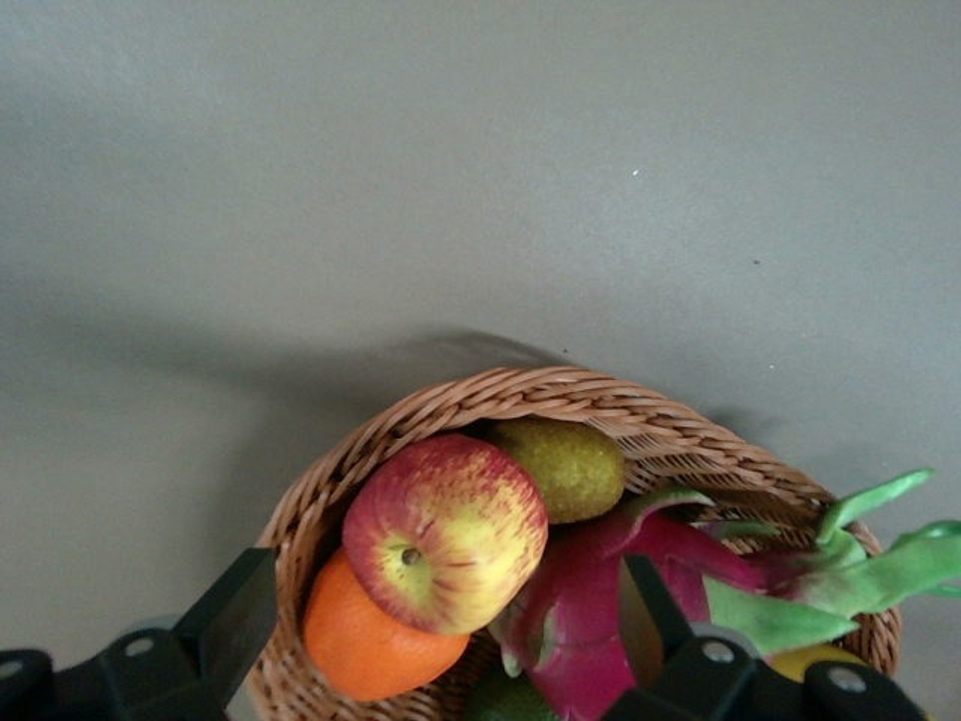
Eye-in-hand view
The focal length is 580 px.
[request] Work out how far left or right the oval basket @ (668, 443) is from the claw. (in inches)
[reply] From here, 3.7 inches right.
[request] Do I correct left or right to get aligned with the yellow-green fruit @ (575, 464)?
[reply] Confirmed: right.
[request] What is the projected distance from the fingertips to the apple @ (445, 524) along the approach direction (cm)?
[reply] Roughly 2.7 centimeters ahead of the tips.
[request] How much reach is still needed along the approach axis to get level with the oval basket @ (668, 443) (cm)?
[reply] It's 10.3 centimeters.
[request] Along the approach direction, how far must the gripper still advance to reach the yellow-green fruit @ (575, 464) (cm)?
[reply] Around 8.1 centimeters to go.
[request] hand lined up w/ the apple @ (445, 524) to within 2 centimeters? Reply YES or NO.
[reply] YES.
